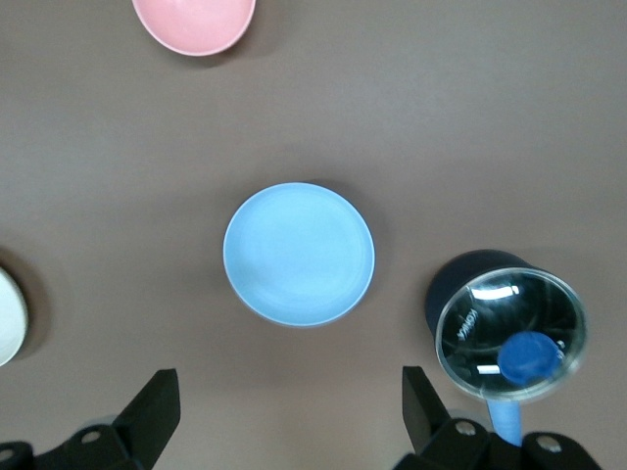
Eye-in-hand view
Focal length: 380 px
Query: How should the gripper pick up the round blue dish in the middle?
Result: Grip it gently by its rim and keep it level while lifting.
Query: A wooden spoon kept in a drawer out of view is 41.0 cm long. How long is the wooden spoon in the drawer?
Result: 41.0 cm
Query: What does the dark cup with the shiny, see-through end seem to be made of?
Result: It seems to be made of plastic, with a clear part that could be plastic or glass.
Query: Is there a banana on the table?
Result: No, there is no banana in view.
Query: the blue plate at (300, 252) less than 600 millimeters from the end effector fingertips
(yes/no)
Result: yes
